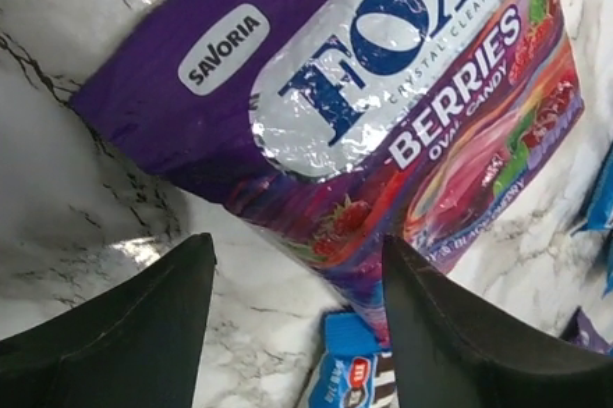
What depth does the camera see the purple candy bag @ (360, 78) at (mm)? Answer in a sentence.
The camera is separated from the purple candy bag @ (360, 78) by 129 mm.

The purple candy bag @ (360, 78) is to the right of the end effector, true? Write 1 for yes and 0 for no.
1

